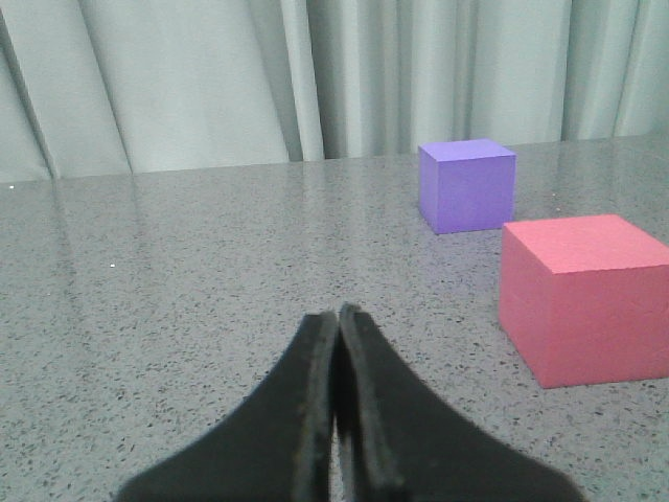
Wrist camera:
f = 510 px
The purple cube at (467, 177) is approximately 7.5 cm in width.
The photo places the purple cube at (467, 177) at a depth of 38.9 cm.
